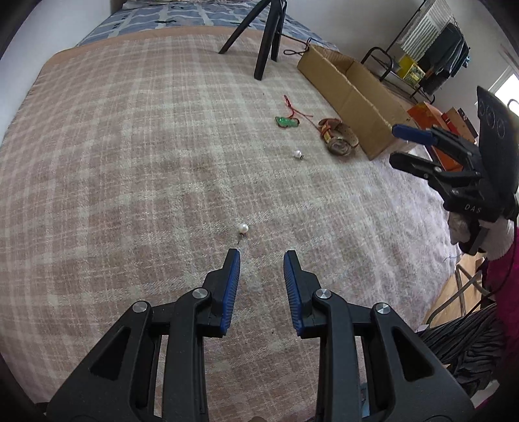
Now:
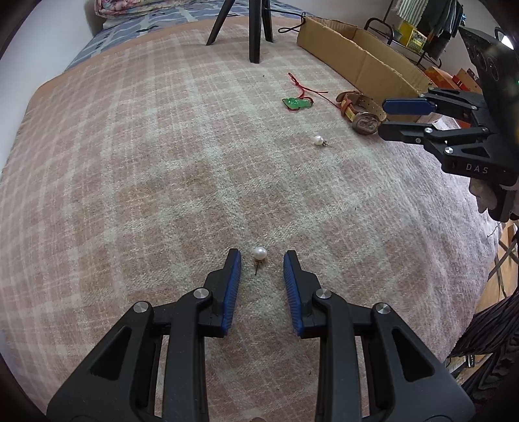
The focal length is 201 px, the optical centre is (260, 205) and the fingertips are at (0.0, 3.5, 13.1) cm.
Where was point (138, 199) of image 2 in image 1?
[152, 174]
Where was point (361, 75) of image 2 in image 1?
[345, 105]
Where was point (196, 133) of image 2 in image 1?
[204, 132]
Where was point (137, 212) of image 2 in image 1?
[150, 184]
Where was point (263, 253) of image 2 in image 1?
[245, 229]
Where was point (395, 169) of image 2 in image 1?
[357, 185]
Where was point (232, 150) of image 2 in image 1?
[231, 150]
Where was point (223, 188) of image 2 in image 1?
[221, 177]
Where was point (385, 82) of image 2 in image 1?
[363, 115]
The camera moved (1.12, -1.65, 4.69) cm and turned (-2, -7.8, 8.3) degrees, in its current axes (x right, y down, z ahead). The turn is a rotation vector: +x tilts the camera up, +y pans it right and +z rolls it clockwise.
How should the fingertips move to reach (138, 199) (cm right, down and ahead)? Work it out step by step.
Match in image 1: (152, 174)
Lens distortion: noticeable, but triangulation still works here
Without the rotation = (152, 174) rotated by (2, 7.8, -8.3) degrees = (181, 182)
Parallax in x = 181 - 138 = 43 px
Pixels from centre = 181 - 260 = -79 px
Depth = (focal length · move right - pixels from centre · move ahead) / parallax = (201 · 1.12 - (-79) · 4.69) / 43 = (225.12 - (-370.51)) / 43 = 595.63 / 43 = 13.9 cm
Right of the camera ≈ -9.7 cm
Down from the camera ≈ -0.5 cm
Offset = (right, down, depth) - fingertips = (-9.7, -0.5, 13.9) - (0.0, 3.5, 13.1) = (-9.7, -4.0, 0.8) cm
Between the fingers? no
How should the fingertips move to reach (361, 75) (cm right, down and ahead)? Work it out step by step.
Match in image 1: (345, 105)
Lens distortion: too large to triangulate
Depth by eye ≈ 20.5 cm
Right of the camera ≈ 13.7 cm
Down from the camera ≈ -17.6 cm
Offset = (right, down, depth) - fingertips = (13.7, -17.6, 20.5) - (0.0, 3.5, 13.1) = (13.7, -21.1, 7.4) cm
Between the fingers? no
